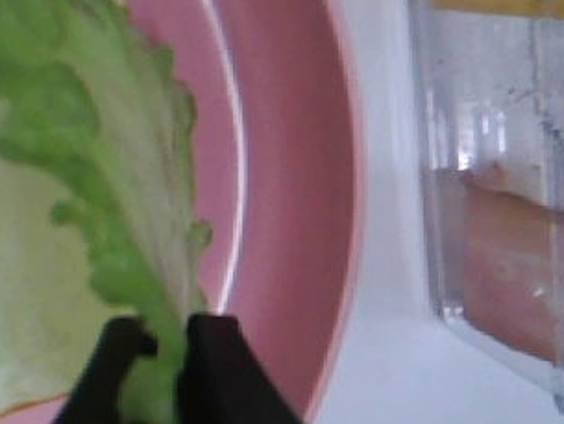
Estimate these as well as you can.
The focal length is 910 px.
**Please give distance of pixel column 544, row 21 from pixel column 152, row 387. (Unit: cm)**
about 15.0 centimeters

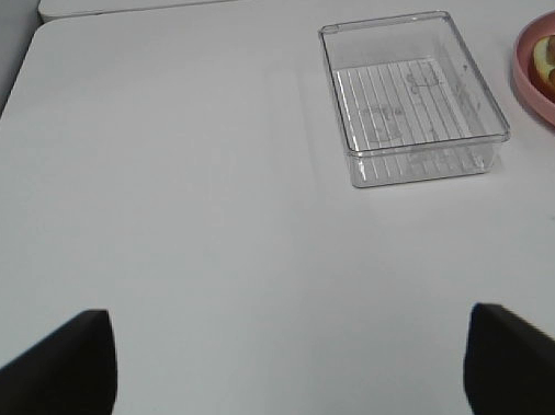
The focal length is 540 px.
**Please give distance of pixel column 32, row 336 from pixel column 9, row 371. (Unit: cm)**
about 35.3 centimeters

